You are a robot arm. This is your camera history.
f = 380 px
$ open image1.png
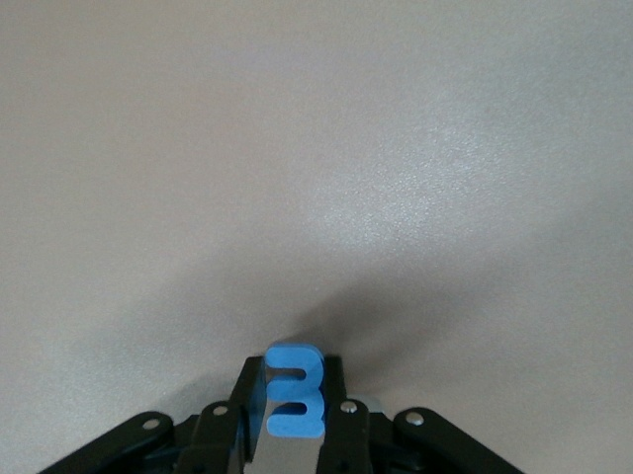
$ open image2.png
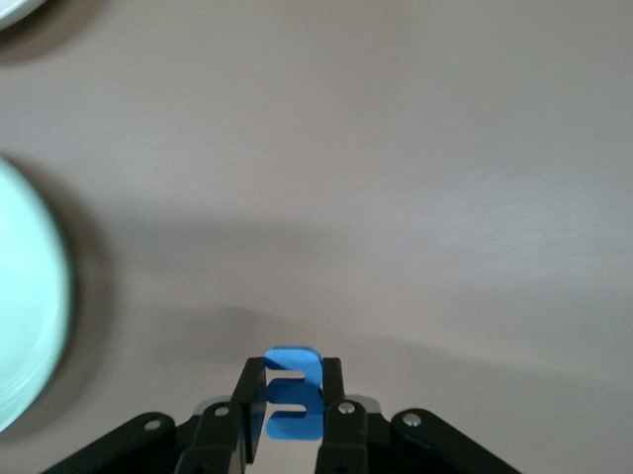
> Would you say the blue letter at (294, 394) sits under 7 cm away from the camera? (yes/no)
no
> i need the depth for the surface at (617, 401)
About 23.5 cm from the camera.
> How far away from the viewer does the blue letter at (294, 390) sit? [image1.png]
It's roughly 14.7 cm from the lens.
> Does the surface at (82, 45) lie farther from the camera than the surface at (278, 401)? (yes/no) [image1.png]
yes
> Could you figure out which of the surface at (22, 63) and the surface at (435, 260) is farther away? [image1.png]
The surface at (22, 63) is the farther one.
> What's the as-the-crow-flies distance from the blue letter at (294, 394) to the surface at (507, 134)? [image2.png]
The distance is about 20.1 cm.
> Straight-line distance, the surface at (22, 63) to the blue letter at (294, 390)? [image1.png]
Looks like 19.8 cm.
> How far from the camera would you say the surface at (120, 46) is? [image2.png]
It's 25.1 cm away.
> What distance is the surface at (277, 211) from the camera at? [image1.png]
Maybe 16.5 cm.
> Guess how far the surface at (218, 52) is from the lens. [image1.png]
Somewhere near 17.1 cm.
